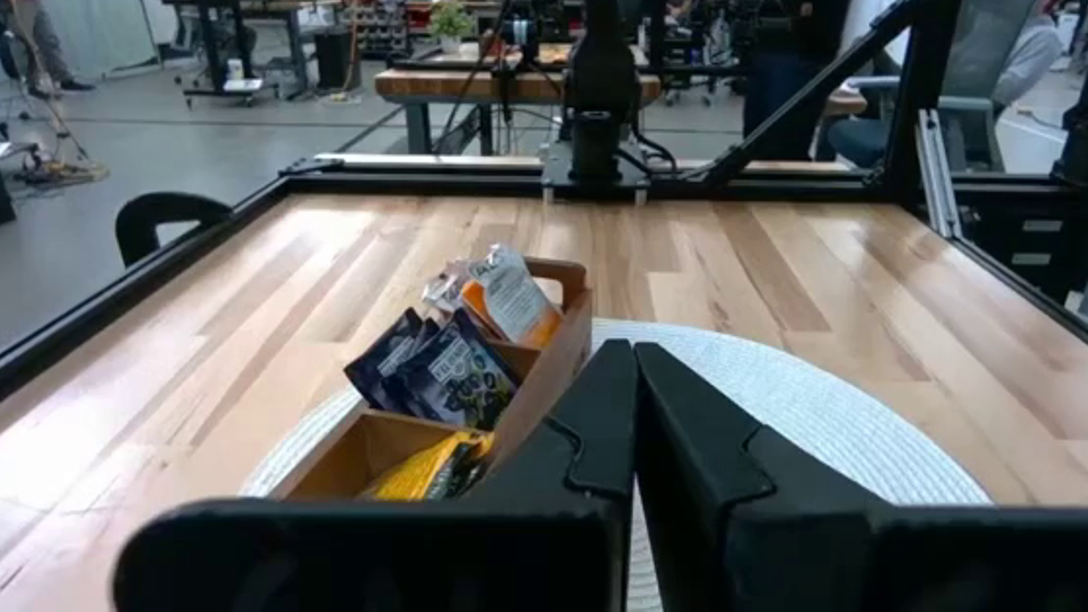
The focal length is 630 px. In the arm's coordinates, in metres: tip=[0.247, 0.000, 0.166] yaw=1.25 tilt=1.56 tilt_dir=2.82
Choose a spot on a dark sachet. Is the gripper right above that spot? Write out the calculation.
Dark sachet: at (456, 374)
Where the gripper would land: below the image
Gap right in the image ~ -0.077 m
Gap up in the image ~ 0.190 m
Image right, in the arm's axes = (cos(yaw), sin(yaw)) = (cos(1.25), sin(1.25)) = (0.315, 0.949)
Image up, in the arm's axes = (-sin(yaw), cos(yaw)) = (-0.949, 0.315)
Move = gap right * image right + gap up * image up = -0.077 * (0.315, 0.949) + 0.190 * (-0.949, 0.315) = (-0.205, -0.013) m
Target = tip + move = (0.247, 0.000) + (-0.205, -0.013) = (0.042, -0.013) m
Distance to move = sqrt((-0.205)**2 + (-0.013)**2) = 0.205 m
Lined up (within 0.02 m)? 0.205 >= 0.02, so no
